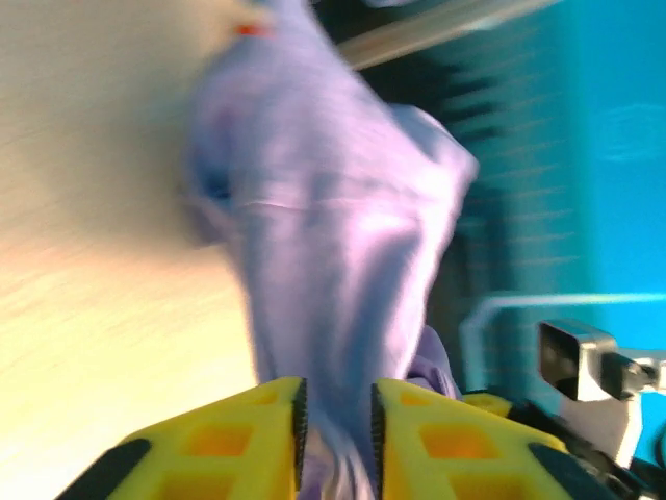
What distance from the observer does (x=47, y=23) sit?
0.34 meters

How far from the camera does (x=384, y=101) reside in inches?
30.84

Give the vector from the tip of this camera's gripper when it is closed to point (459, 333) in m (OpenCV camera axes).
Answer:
(0.226, 0.117, 0.635)

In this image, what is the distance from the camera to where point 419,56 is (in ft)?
2.45

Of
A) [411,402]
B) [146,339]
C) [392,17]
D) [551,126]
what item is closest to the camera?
[411,402]

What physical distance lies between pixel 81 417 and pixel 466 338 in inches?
23.37

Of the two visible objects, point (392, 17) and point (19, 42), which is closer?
point (19, 42)

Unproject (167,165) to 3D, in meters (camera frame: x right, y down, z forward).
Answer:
(-0.178, -0.091, 0.434)

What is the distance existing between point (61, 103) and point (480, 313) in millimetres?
657

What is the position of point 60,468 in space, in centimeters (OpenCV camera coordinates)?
(-21.4, 17.2, 31.5)

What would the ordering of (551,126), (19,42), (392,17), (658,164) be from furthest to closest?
(392,17), (551,126), (658,164), (19,42)

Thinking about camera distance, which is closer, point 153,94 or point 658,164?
point 153,94

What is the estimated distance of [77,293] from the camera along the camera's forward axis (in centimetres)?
33.9

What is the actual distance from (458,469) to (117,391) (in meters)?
0.38

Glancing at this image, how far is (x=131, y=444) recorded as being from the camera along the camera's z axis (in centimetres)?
6.2

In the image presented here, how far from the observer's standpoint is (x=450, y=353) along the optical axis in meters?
0.74

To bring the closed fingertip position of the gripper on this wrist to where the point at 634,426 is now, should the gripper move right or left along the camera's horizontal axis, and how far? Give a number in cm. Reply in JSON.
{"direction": "right", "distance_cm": 17.9}

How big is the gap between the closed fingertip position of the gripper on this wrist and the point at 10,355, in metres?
0.31

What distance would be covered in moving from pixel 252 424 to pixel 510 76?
0.75 metres

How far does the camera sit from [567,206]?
0.64m

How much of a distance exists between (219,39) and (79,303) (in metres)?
0.38

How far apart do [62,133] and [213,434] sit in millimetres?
367

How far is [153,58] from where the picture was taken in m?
0.43

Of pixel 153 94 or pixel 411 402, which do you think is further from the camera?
pixel 153 94

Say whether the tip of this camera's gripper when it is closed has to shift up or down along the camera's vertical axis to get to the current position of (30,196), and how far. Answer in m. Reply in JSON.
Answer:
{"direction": "up", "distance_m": 0.076}

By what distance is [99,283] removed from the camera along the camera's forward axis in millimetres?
357

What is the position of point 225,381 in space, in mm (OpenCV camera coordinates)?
(-127, 155, 475)
